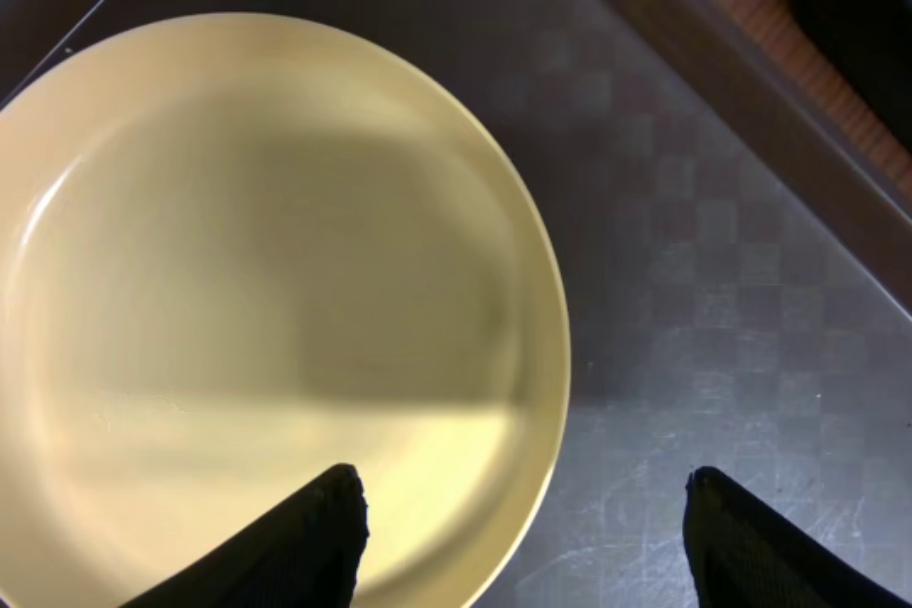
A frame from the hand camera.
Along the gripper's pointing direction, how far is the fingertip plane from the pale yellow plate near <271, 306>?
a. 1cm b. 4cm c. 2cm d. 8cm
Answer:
d
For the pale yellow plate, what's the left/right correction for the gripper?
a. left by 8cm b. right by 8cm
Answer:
a
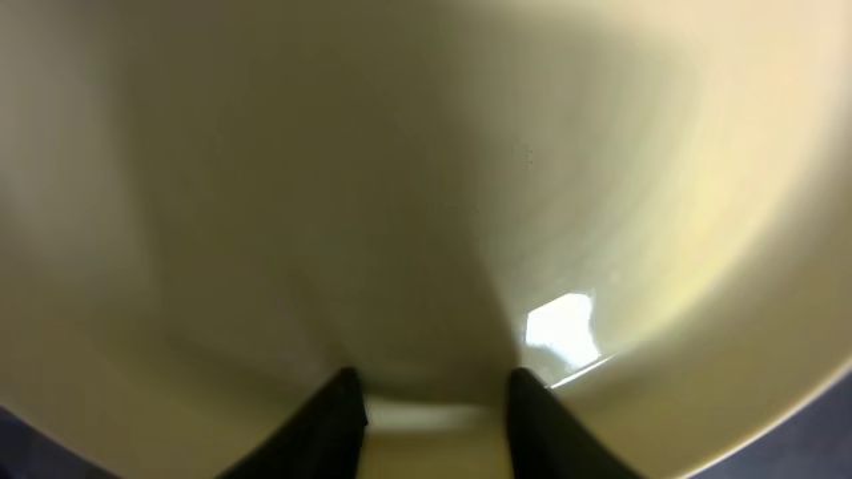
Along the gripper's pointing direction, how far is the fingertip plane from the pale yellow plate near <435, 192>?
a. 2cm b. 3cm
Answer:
a
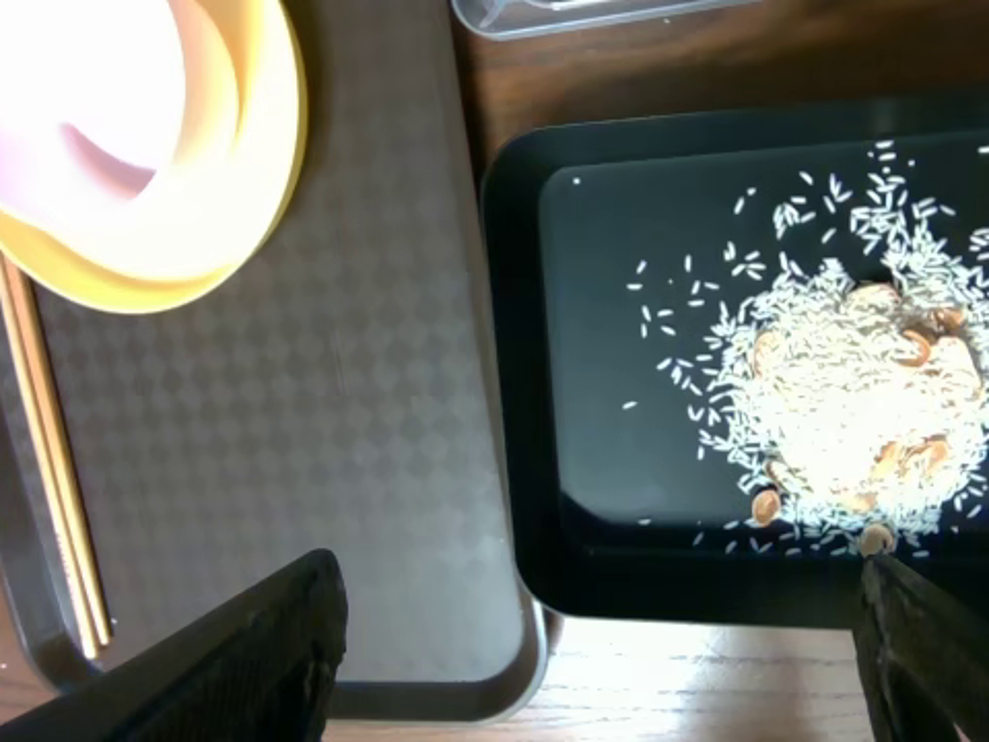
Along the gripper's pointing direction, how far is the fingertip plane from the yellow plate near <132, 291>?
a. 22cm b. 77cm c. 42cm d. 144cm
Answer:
a
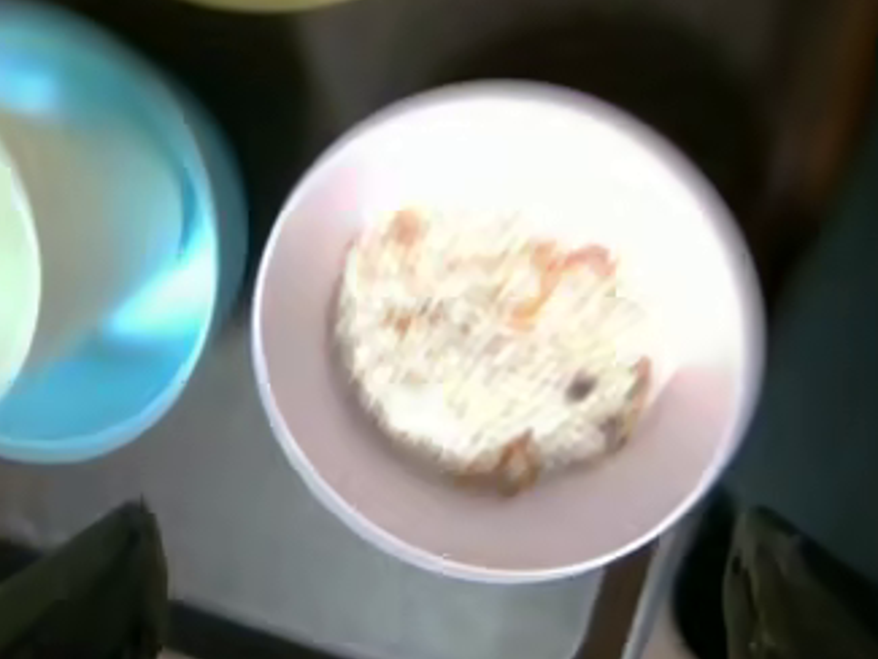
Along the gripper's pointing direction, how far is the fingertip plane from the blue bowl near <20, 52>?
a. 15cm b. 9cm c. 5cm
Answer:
a
